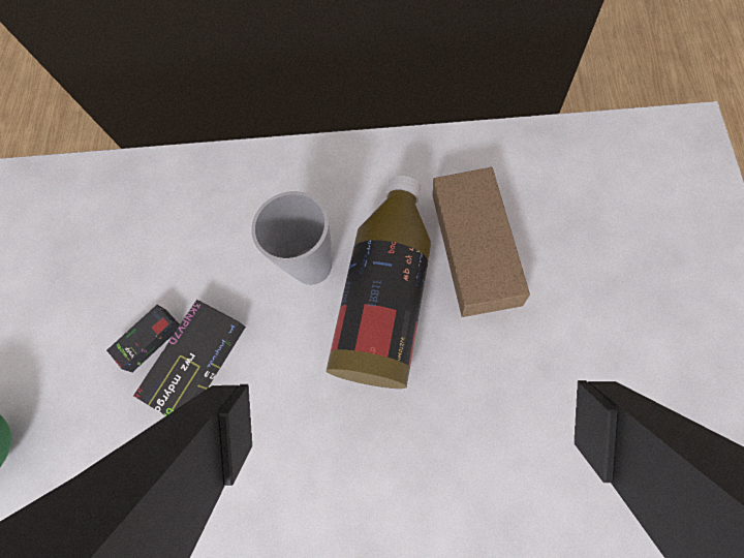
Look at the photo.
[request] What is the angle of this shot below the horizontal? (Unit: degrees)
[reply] 69 degrees
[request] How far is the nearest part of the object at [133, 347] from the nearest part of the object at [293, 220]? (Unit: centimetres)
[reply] 11 centimetres
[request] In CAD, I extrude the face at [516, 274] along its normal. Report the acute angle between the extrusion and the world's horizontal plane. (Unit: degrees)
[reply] 90 degrees
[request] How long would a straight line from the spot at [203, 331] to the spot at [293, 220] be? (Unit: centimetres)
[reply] 13 centimetres
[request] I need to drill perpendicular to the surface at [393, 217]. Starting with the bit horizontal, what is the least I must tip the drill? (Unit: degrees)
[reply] 62 degrees
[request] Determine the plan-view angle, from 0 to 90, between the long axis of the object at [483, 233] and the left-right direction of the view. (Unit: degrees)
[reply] 81 degrees
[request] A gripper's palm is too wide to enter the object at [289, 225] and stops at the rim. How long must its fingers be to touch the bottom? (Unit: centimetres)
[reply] 8 centimetres
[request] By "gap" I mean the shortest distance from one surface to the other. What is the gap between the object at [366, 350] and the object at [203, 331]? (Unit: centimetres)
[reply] 9 centimetres
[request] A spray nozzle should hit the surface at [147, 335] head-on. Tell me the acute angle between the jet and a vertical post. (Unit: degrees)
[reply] 1 degree
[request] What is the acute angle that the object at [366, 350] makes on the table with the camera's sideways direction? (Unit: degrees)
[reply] 79 degrees
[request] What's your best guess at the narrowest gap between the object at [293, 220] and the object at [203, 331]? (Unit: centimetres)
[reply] 6 centimetres
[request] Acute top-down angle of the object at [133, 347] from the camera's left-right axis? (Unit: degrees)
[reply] 46 degrees
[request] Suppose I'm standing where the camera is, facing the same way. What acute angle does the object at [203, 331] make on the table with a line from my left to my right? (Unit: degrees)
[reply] 62 degrees
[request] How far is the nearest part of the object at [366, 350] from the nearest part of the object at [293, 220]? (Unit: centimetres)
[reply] 2 centimetres
